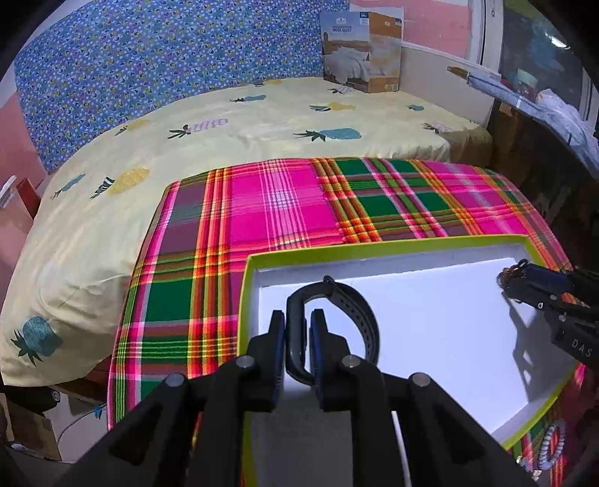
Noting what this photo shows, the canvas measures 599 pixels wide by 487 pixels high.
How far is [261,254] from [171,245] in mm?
102

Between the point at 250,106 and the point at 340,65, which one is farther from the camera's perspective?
the point at 340,65

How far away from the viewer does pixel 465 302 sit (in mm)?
145

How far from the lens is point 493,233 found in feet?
0.647

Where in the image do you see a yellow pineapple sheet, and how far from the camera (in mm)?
[232,124], 596 mm

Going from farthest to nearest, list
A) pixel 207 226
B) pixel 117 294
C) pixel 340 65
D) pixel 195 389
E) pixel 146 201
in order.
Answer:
1. pixel 340 65
2. pixel 146 201
3. pixel 117 294
4. pixel 207 226
5. pixel 195 389

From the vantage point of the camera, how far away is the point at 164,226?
0.200m

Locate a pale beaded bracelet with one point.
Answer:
[554,446]

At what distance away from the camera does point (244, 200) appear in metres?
0.220

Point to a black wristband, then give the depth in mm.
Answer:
(359, 315), 131 mm

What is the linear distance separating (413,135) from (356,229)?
56.9 centimetres

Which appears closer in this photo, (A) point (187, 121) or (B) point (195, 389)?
(B) point (195, 389)

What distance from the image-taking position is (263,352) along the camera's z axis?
82 millimetres

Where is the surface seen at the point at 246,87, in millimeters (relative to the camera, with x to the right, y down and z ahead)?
(-259, -887, 945)

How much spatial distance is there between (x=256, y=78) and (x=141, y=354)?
1363mm

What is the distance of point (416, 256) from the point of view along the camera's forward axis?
0.502 feet

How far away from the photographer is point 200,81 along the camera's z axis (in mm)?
834

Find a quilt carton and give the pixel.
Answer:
[361,51]

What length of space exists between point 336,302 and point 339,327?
0.016 meters

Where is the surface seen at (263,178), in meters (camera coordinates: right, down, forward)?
(-0.036, -0.088, 0.244)

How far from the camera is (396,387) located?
0.063 meters
